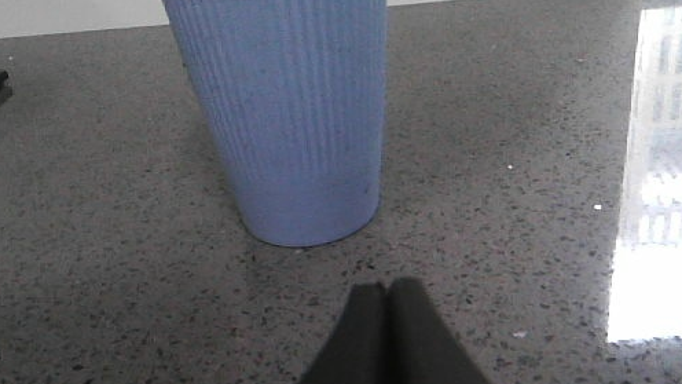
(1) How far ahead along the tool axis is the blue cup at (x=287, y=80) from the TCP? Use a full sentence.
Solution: The remaining forward travel before the fingers are even with the blue cup at (x=287, y=80) is 11.4 cm.
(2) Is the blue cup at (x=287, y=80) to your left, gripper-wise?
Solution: Yes.
